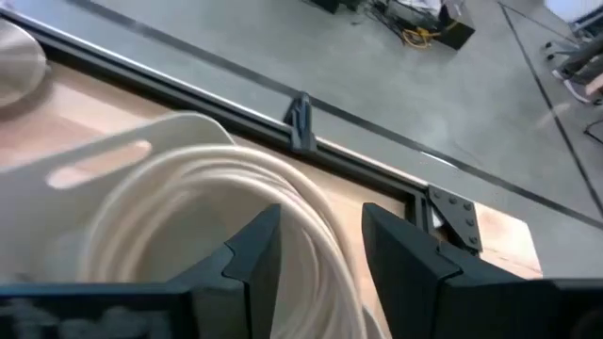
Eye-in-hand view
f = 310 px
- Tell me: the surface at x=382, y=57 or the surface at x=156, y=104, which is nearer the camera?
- The surface at x=156, y=104
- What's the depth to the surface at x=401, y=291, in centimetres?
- 8.1 centimetres
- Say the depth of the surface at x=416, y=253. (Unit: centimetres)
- 7.3 centimetres
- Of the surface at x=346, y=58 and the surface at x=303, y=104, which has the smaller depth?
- The surface at x=303, y=104
